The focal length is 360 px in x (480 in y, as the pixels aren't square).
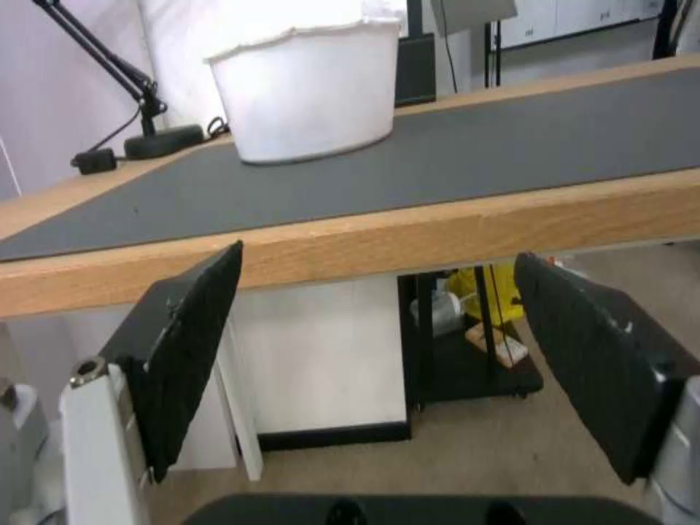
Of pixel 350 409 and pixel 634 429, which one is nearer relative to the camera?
pixel 634 429

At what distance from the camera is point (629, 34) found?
104.23 inches

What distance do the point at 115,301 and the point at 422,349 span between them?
107.9 cm

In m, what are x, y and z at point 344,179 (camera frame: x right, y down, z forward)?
(-0.004, -0.053, 0.304)

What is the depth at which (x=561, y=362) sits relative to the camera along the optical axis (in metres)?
0.102

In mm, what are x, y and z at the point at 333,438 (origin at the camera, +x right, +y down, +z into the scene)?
(-51, 427, 1149)

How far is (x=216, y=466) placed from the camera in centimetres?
115.1

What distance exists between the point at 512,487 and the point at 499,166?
90.7 centimetres

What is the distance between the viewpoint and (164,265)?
0.230 m

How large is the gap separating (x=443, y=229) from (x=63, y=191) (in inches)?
20.82

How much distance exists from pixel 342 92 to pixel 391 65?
72 millimetres

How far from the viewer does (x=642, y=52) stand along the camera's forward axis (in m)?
2.662

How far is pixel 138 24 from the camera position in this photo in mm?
790

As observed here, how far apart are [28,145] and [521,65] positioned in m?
3.045

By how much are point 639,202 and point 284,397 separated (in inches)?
42.06

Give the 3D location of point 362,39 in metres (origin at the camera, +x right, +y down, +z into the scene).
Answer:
(0.013, -0.168, 0.355)

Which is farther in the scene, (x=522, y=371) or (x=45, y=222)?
(x=522, y=371)

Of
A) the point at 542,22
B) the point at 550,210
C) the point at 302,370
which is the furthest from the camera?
the point at 542,22

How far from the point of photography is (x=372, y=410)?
1123 millimetres

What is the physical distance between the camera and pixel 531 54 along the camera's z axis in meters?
2.764

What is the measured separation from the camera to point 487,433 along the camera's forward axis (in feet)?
3.576

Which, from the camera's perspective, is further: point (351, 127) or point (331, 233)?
point (351, 127)

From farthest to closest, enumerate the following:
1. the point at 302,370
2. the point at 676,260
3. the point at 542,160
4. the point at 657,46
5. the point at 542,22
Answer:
the point at 542,22 → the point at 657,46 → the point at 676,260 → the point at 302,370 → the point at 542,160
